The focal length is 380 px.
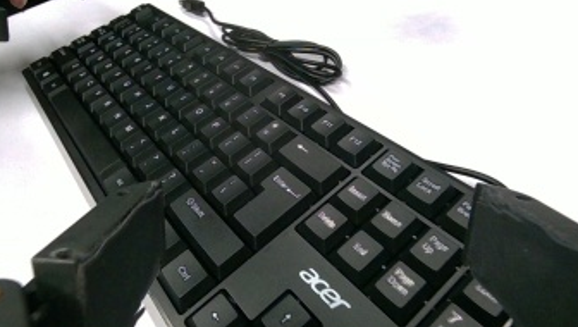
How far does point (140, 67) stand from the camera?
26.9 centimetres

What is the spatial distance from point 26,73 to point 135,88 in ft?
0.44

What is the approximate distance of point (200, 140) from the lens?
21.1 cm

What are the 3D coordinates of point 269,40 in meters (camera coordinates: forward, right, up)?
(0.284, -0.015, 0.093)

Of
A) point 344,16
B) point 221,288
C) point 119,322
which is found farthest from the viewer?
point 344,16

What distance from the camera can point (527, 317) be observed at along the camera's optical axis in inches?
2.91

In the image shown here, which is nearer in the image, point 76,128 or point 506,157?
point 506,157

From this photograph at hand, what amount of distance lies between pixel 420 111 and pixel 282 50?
111 mm

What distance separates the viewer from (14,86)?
0.32 metres

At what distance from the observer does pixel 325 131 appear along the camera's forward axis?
18.9cm

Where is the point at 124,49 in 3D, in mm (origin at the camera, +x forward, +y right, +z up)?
(294, -131, 91)

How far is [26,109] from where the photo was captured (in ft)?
0.97

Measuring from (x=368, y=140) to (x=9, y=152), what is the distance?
251 mm

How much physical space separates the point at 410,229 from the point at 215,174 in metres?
0.09

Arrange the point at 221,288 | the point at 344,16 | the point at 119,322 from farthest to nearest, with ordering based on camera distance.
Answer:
the point at 344,16 → the point at 221,288 → the point at 119,322

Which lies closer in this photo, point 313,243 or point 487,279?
point 487,279

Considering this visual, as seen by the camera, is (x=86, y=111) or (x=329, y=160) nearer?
(x=329, y=160)

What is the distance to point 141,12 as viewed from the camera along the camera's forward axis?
13.17 inches

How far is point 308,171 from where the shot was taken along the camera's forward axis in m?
0.17

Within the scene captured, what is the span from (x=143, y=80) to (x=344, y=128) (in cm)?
15.1

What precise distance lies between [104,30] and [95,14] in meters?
0.10

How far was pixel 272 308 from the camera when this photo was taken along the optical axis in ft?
0.45

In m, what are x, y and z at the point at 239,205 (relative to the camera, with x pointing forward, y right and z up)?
(0.174, -0.023, -0.020)
